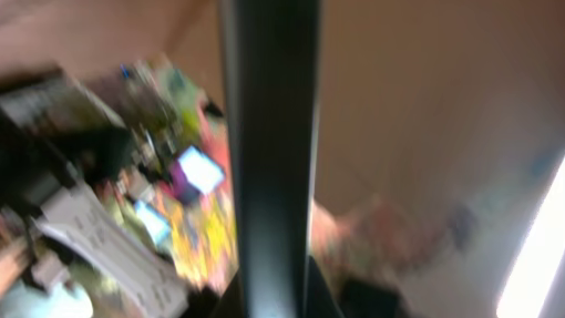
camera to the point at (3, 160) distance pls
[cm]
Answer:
In camera coordinates, the point at (3, 160) has a depth of 41.1 cm.
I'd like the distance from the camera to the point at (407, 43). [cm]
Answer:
The camera sees the point at (407, 43) at a depth of 76.1 cm.
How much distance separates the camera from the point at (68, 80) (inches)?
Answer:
Measured from the camera, the point at (68, 80) is 23.2 in away.
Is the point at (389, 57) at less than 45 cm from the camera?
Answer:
No.
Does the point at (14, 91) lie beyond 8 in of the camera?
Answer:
Yes.
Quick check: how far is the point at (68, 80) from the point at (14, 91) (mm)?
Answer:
The direct distance between the point at (68, 80) and the point at (14, 91) works out to 139 mm.
